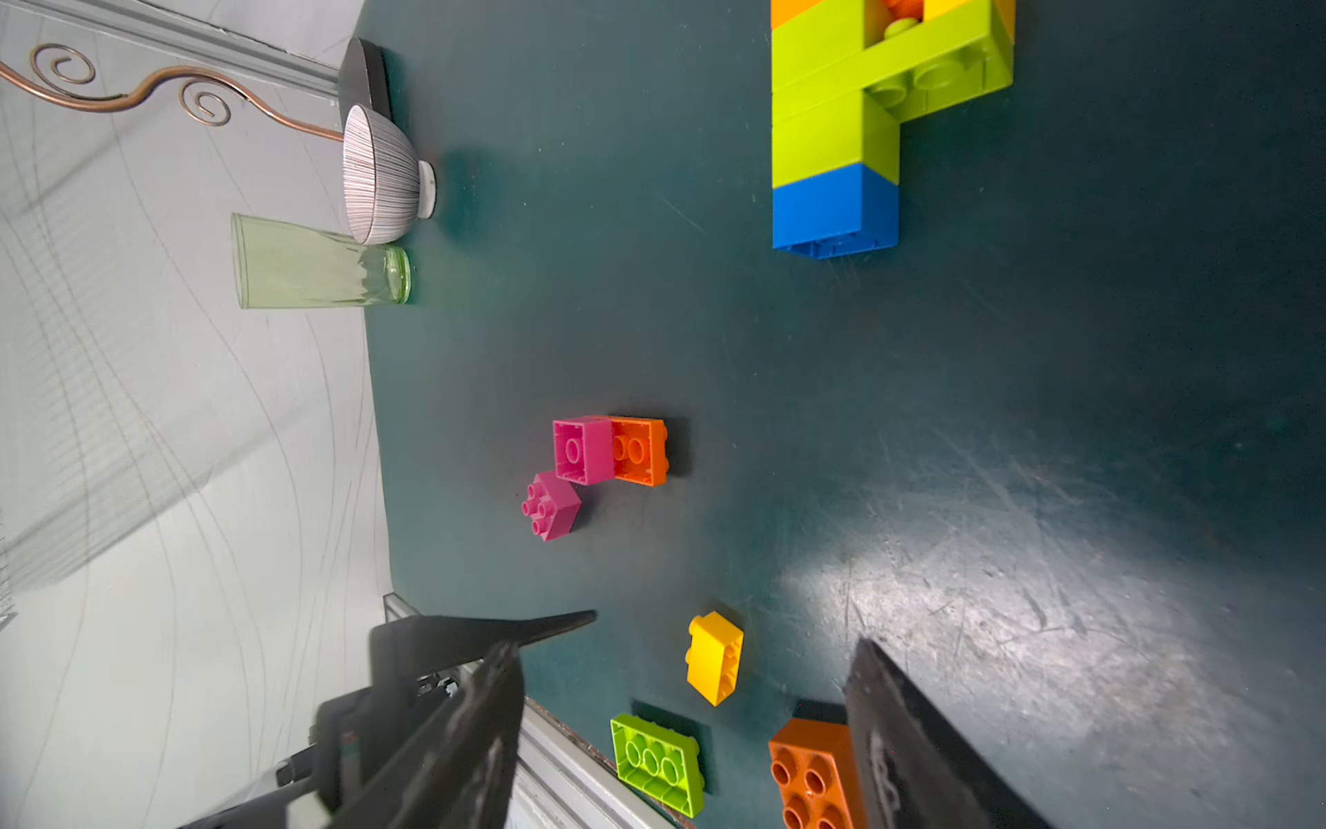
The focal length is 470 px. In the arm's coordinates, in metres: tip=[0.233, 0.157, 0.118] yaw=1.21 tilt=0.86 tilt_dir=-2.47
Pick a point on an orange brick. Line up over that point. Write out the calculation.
Orange brick: at (812, 758)
Spot straight below the gripper: (890, 537)
Gap right in the image: about -0.020 m
Gap up in the image: about -0.083 m
Image right, in the arm's axes = (cos(yaw), sin(yaw)) = (cos(1.21), sin(1.21)) = (0.353, 0.936)
Image up, in the arm's axes = (-sin(yaw), cos(yaw)) = (-0.936, 0.353)
Move = gap right * image right + gap up * image up = -0.020 * (0.353, 0.936) + (-0.083) * (-0.936, 0.353) = (0.071, -0.048) m
New position = tip + move = (0.233, 0.157) + (0.071, -0.048) = (0.304, 0.109) m
Length of the move = sqrt(0.071^2 + (-0.048)^2) = 0.086 m
Already lined up (within 0.02 m)? 0.086 >= 0.02, so no
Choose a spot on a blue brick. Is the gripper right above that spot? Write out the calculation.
Blue brick: at (836, 211)
Spot straight below the gripper: (890, 537)
Gap right in the image: about -0.008 m
Gap up in the image: about 0.104 m
Image right, in the arm's axes = (cos(yaw), sin(yaw)) = (cos(1.21), sin(1.21)) = (0.353, 0.936)
Image up, in the arm's axes = (-sin(yaw), cos(yaw)) = (-0.936, 0.353)
Move = gap right * image right + gap up * image up = -0.008 * (0.353, 0.936) + 0.104 * (-0.936, 0.353) = (-0.100, 0.029) m
New position = tip + move = (0.233, 0.157) + (-0.100, 0.029) = (0.133, 0.186) m
Length of the move = sqrt((-0.100)^2 + 0.029^2) = 0.104 m
Lined up (within 0.02 m)? 0.104 >= 0.02, so no
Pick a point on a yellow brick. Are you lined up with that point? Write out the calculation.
Yellow brick: at (840, 133)
Spot straight below the gripper: (890, 537)
Gap right in the image: about -0.007 m
Gap up in the image: about 0.127 m
Image right, in the arm's axes = (cos(yaw), sin(yaw)) = (cos(1.21), sin(1.21)) = (0.353, 0.936)
Image up, in the arm's axes = (-sin(yaw), cos(yaw)) = (-0.936, 0.353)
Move = gap right * image right + gap up * image up = -0.007 * (0.353, 0.936) + 0.127 * (-0.936, 0.353) = (-0.121, 0.038) m
New position = tip + move = (0.233, 0.157) + (-0.121, 0.038) = (0.112, 0.195) m
Length of the move = sqrt((-0.121)^2 + 0.038^2) = 0.127 m
Lined up (within 0.02 m)? 0.127 >= 0.02, so no
